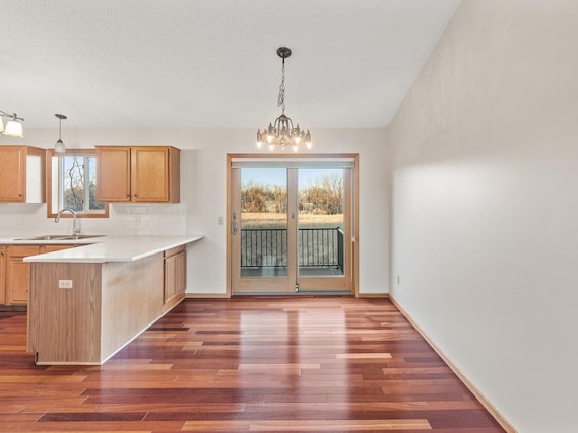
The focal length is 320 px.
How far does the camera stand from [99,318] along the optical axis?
2.64 m

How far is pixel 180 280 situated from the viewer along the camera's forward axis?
4422mm

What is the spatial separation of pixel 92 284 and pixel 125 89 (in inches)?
90.5

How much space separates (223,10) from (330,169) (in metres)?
2.71

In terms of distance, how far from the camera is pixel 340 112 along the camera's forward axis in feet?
13.7

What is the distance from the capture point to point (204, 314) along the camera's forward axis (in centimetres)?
390

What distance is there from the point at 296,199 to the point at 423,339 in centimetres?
258

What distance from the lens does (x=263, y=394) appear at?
85.8 inches

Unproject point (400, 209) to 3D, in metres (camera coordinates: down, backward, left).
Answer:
(-0.09, -3.94, -1.41)

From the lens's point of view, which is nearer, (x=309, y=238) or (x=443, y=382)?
(x=443, y=382)

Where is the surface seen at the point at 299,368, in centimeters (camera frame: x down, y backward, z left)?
(122, -253, -8)

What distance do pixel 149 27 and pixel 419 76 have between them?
261 centimetres

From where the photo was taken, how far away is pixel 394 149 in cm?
422

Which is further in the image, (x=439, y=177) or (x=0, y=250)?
(x=0, y=250)

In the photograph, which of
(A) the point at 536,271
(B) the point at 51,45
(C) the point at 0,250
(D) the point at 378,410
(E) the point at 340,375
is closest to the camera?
(A) the point at 536,271

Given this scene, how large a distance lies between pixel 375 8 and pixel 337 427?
2.95m

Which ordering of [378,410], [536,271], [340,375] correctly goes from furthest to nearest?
1. [340,375]
2. [378,410]
3. [536,271]

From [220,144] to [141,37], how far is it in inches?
76.8

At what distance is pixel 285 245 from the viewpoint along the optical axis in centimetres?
485

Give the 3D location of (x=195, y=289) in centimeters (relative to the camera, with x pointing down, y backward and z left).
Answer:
(108, -466, 137)

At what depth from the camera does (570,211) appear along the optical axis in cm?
136

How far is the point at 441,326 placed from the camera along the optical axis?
8.89ft
